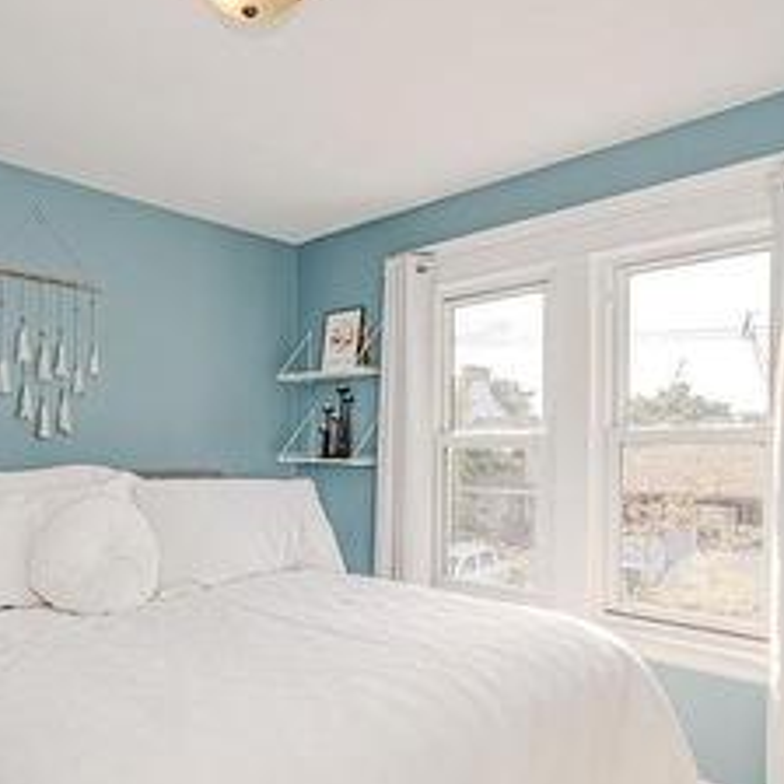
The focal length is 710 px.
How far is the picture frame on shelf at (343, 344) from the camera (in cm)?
349.8
